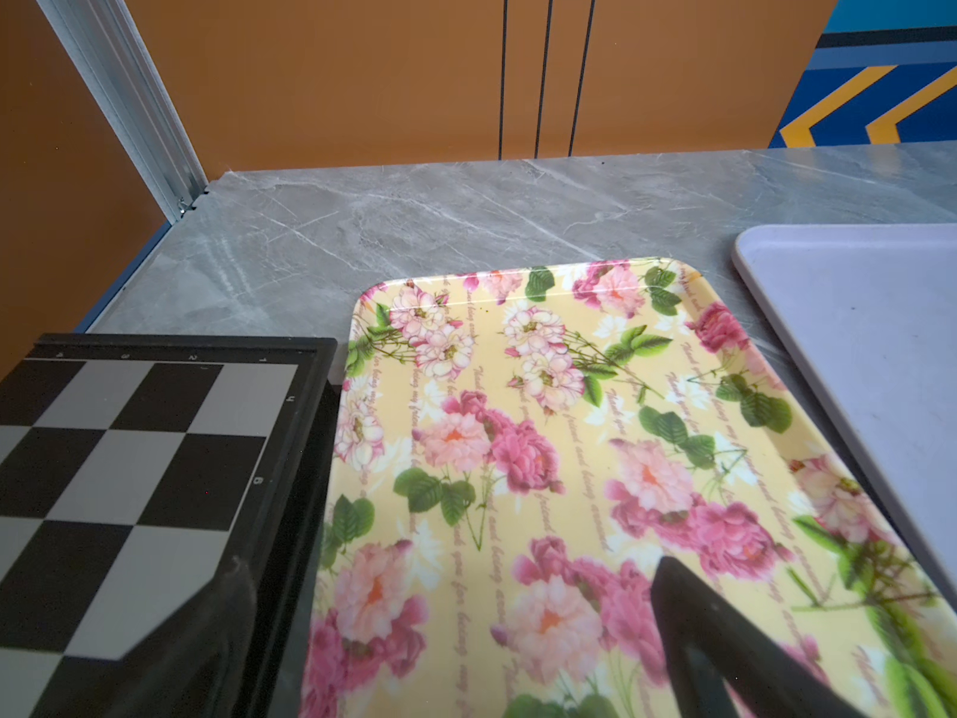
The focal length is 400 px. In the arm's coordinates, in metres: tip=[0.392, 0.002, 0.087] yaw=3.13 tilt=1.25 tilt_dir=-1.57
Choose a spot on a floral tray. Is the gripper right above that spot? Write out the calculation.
Floral tray: at (573, 429)
Going straight down, the gripper lands at: (461, 642)
Gap right in the picture ≈ 0.055 m
Gap up in the picture ≈ 0.081 m
Picture right, in the arm's axes = (cos(yaw), sin(yaw)) = (cos(3.13), sin(3.13)) = (-1.000, 0.012)
Picture up, in the arm's axes = (-sin(yaw), cos(yaw)) = (-0.012, -1.000)
Move = gap right × picture right + gap up × picture up = 0.055 × (-1.000, 0.012) + 0.081 × (-0.012, -1.000) = (-0.056, -0.080) m
Goal = tip + move = (0.392, 0.002) + (-0.056, -0.080) = (0.336, -0.078) m
Length of the move = √((-0.056)² + (-0.080)²) = 0.098 m
Lined up (within 0.02 m)? 0.098 ≥ 0.02, so no
